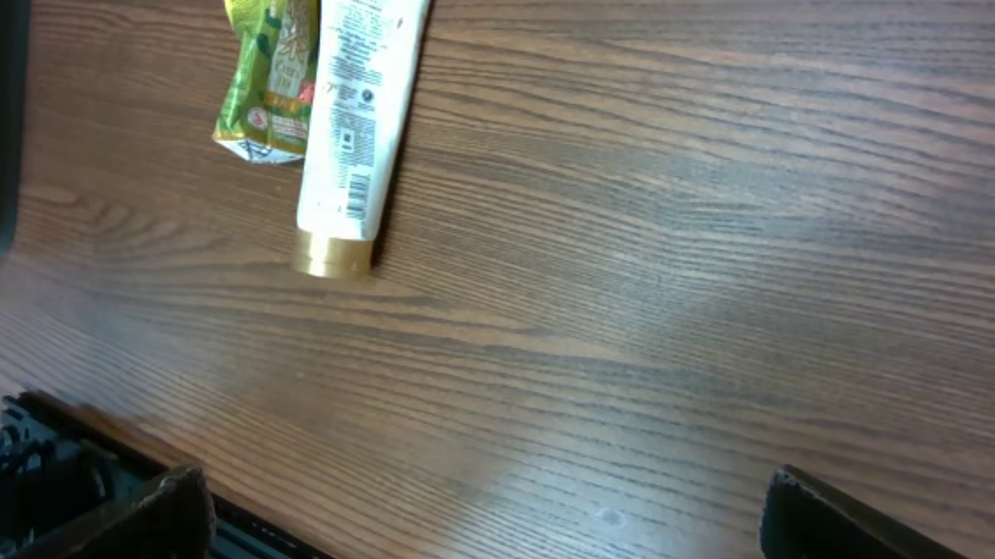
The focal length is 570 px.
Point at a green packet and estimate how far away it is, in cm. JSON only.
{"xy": [268, 97], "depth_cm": 35.5}
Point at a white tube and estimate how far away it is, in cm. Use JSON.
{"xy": [373, 2], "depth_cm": 32.2}
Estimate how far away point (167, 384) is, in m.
0.470
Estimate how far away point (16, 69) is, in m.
0.516
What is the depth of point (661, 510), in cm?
31.2
